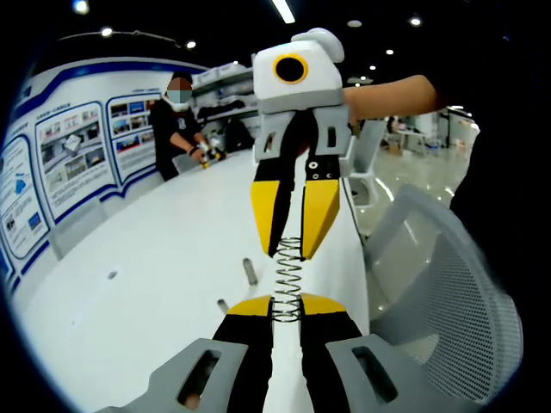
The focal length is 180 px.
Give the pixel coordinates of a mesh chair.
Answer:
(448,292)

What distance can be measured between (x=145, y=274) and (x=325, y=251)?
0.422m

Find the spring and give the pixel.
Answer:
(287,283)

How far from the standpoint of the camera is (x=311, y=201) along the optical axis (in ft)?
0.344

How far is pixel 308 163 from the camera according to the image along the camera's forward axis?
0.118 metres

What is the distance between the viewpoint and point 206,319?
24.2 centimetres

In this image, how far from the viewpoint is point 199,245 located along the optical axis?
0.425 meters

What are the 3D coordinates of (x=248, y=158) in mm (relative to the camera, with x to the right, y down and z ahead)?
(-244, -401, 1350)

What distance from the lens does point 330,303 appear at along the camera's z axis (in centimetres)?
8.7

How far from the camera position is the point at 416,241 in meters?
0.228

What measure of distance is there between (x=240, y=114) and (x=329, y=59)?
2.564 meters

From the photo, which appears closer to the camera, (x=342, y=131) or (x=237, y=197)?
(x=342, y=131)

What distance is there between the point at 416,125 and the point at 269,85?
19.311 feet

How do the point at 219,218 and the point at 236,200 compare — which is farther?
the point at 236,200

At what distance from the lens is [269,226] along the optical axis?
109 millimetres

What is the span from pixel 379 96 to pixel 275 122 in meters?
0.185

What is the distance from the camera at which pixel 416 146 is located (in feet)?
12.376

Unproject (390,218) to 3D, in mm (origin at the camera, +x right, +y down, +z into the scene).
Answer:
(207, 15, 298)

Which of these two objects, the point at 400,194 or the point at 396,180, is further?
the point at 396,180
